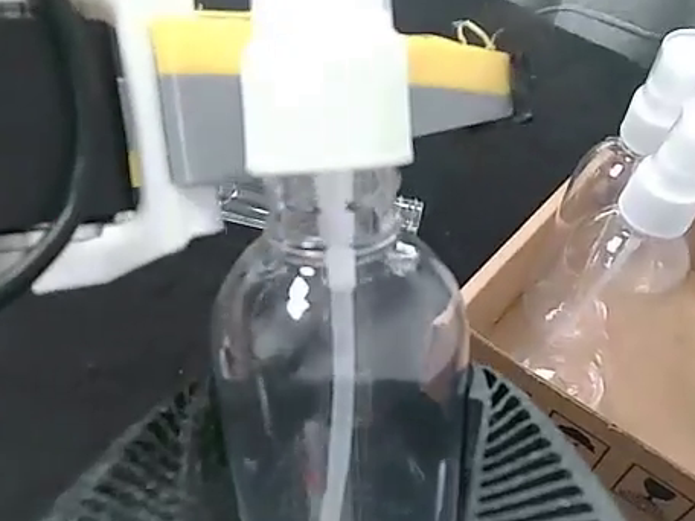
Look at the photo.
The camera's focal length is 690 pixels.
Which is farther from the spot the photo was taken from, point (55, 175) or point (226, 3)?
Point (226, 3).
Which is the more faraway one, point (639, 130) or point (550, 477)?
Point (639, 130).
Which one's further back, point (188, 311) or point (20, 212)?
Point (188, 311).
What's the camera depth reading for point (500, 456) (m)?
0.100 metres.
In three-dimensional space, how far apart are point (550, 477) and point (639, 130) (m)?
0.191 metres.
